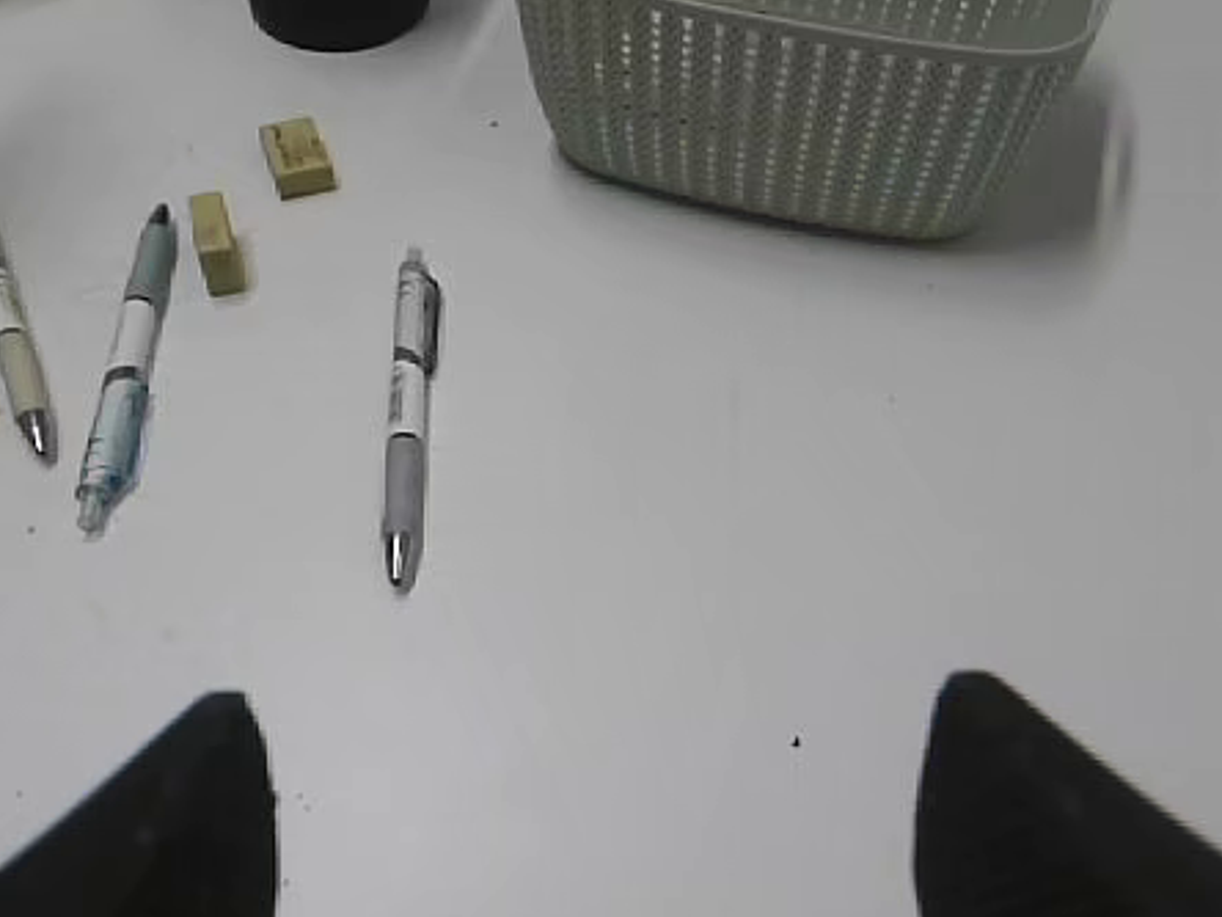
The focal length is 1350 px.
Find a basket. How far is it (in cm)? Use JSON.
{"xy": [846, 59], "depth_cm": 43.5}
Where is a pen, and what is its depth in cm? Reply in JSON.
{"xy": [119, 425], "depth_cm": 43.5}
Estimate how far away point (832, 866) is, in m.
0.349
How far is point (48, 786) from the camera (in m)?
0.361
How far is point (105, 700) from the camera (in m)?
0.377
